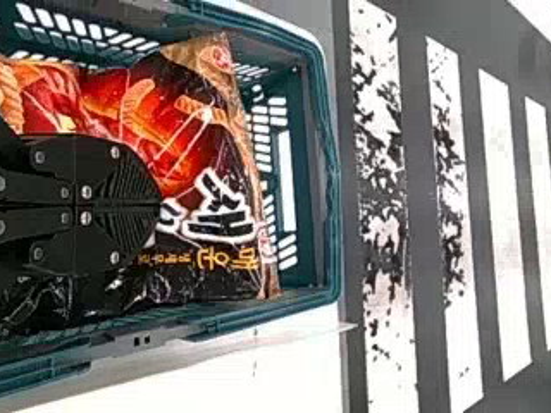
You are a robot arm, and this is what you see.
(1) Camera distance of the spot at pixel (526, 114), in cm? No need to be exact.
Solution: The depth is 330 centimetres.
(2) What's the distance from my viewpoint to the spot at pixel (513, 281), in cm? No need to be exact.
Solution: 281 centimetres or so.
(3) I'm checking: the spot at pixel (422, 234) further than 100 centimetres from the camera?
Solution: yes
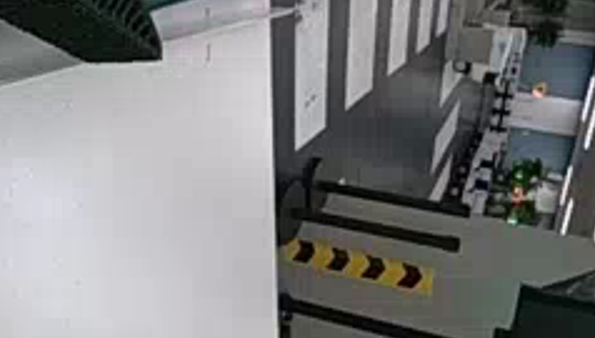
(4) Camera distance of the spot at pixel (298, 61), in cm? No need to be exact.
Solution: The depth is 265 centimetres.
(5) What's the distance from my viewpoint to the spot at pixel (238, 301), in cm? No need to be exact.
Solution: 74 centimetres or so.
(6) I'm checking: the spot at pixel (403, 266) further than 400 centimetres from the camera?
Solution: no
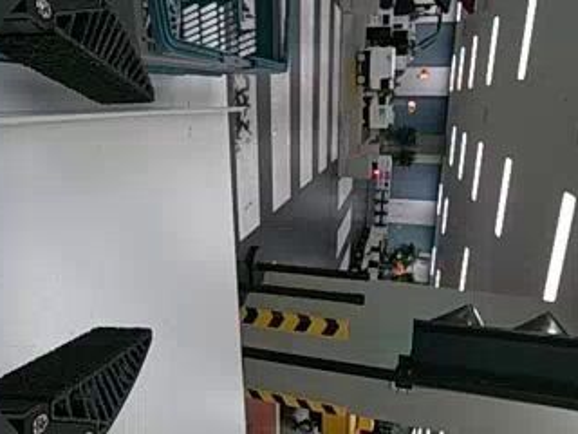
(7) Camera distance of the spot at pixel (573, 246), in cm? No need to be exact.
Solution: The depth is 356 centimetres.
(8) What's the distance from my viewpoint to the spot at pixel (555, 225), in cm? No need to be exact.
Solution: 400 centimetres or so.
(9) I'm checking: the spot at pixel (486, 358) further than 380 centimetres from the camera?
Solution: no
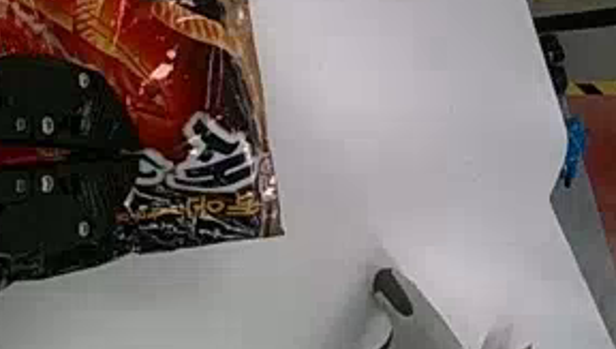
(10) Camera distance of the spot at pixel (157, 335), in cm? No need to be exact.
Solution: The depth is 27 centimetres.
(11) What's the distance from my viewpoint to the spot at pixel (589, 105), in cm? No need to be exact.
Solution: 284 centimetres or so.
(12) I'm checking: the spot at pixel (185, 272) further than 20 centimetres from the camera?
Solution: yes
